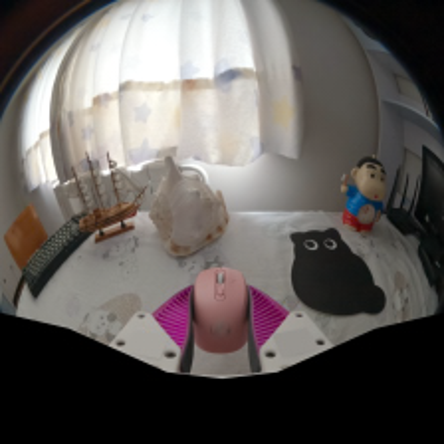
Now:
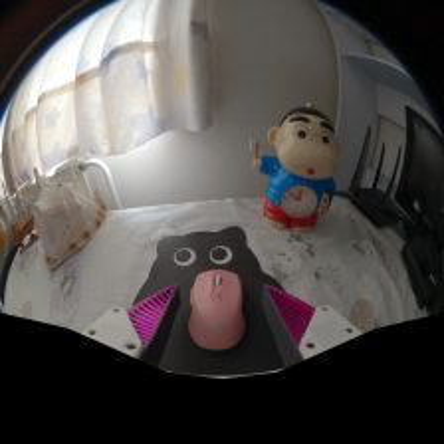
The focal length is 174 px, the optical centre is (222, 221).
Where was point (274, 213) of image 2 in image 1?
[351, 220]
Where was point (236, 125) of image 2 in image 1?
[314, 156]
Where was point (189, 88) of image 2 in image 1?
[291, 124]
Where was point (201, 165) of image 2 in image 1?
[285, 184]
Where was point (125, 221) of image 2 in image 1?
[252, 220]
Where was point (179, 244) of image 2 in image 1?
[304, 237]
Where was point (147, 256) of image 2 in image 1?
[286, 244]
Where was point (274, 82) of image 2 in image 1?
[340, 124]
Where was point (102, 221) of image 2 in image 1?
[228, 219]
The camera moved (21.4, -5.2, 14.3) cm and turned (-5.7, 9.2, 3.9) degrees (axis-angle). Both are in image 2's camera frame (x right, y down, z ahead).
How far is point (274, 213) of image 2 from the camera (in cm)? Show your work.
In image 1: (351, 220)
Lens distortion: too large to triangulate
Depth by eye ≈ 31.9 cm
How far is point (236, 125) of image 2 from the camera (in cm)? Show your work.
In image 1: (314, 156)
Lens distortion: too large to triangulate
Depth by eye ≈ 48.7 cm
